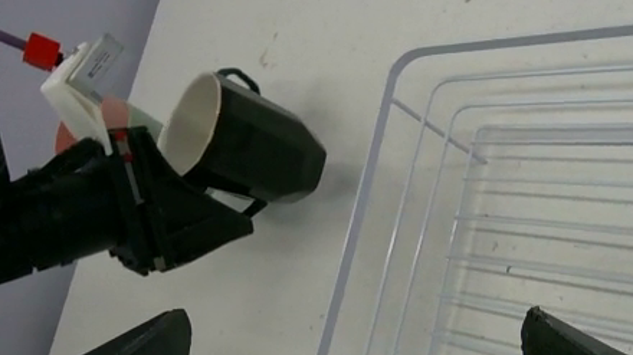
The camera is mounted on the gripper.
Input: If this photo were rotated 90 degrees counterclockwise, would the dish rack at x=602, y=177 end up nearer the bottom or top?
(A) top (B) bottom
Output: A
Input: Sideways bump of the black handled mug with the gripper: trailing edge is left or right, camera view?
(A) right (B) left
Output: A
